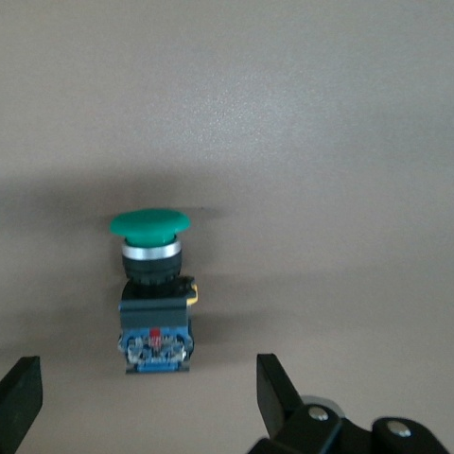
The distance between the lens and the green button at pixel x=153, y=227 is 17.5 centimetres.
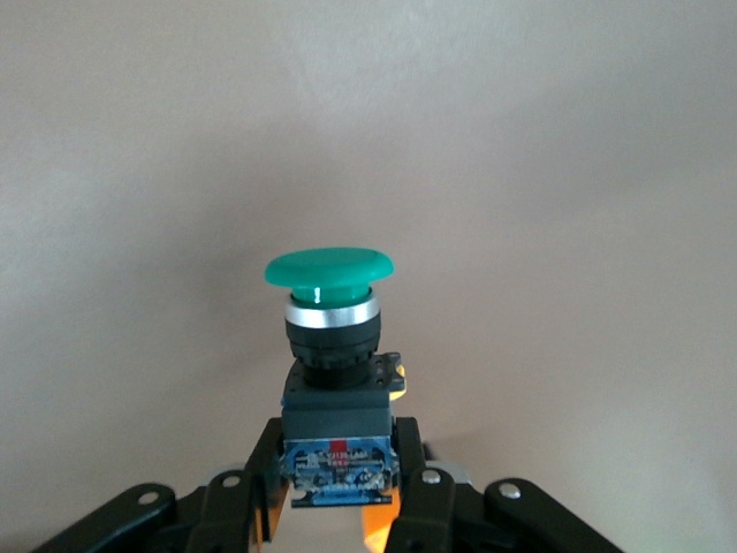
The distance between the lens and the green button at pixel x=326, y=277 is 12.9 centimetres.
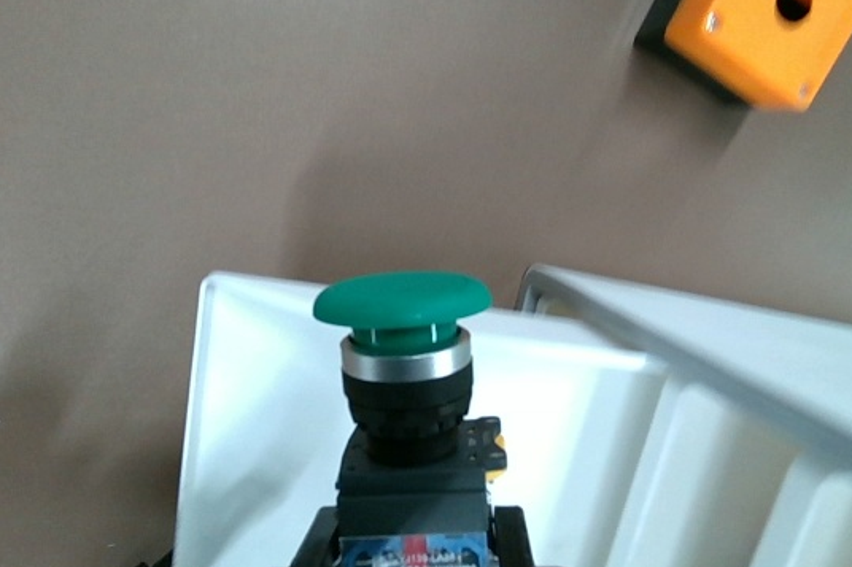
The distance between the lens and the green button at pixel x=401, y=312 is 12.9 centimetres.
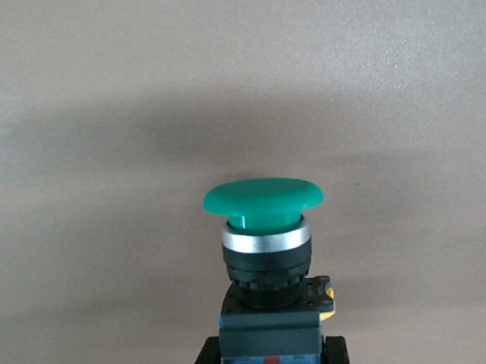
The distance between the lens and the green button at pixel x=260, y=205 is 13.1 centimetres.
